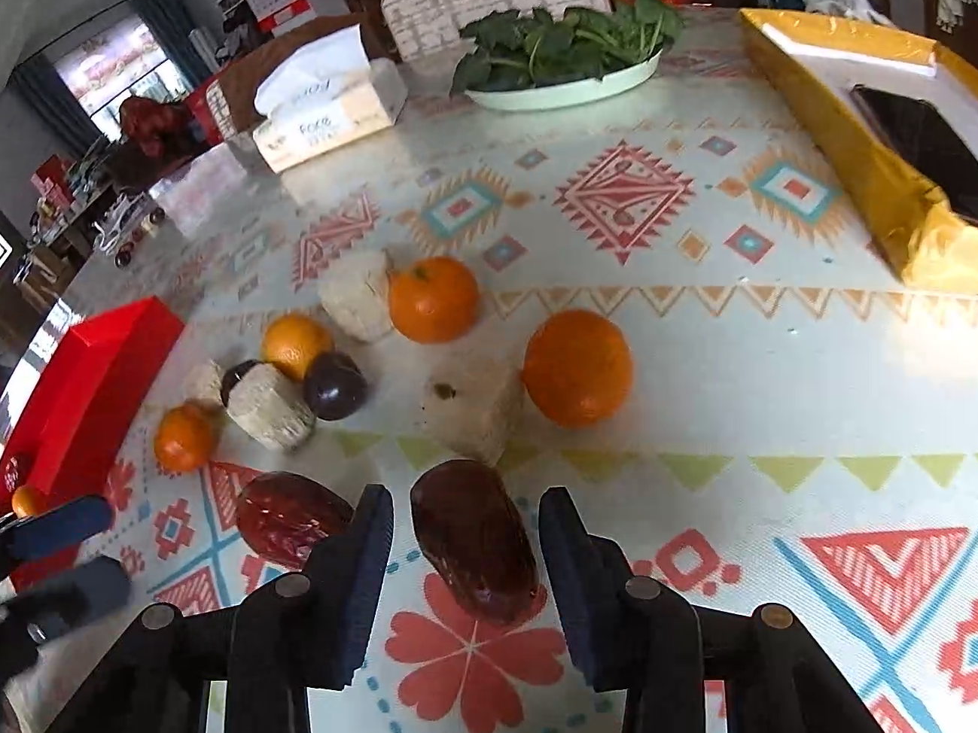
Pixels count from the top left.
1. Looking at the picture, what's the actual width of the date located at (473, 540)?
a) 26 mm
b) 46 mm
a
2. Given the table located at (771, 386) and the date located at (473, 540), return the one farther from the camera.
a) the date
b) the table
b
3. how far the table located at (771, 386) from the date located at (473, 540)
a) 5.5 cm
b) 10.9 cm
b
